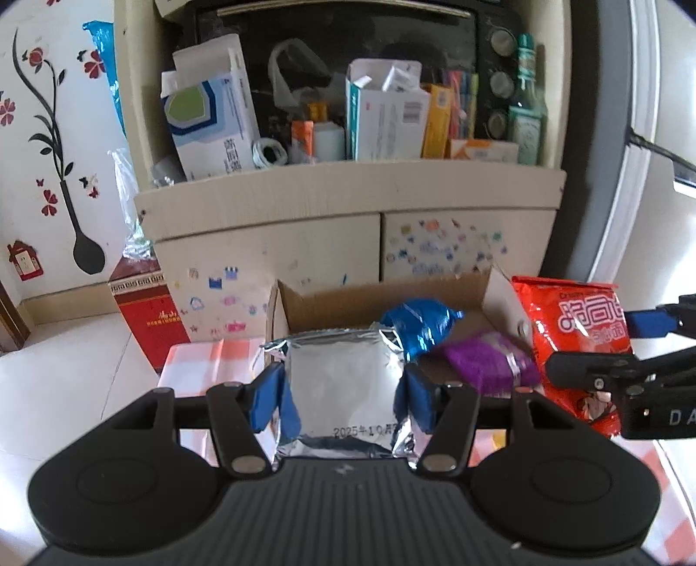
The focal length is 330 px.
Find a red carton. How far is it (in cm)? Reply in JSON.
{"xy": [148, 314], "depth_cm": 57.1}
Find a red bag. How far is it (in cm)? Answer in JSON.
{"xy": [579, 335], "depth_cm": 14.1}
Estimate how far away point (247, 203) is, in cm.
31.9
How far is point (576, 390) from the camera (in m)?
0.129
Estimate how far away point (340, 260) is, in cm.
37.6
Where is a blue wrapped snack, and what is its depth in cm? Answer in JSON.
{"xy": [418, 322], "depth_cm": 33.2}
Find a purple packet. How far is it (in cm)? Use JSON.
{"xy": [483, 362], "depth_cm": 29.5}
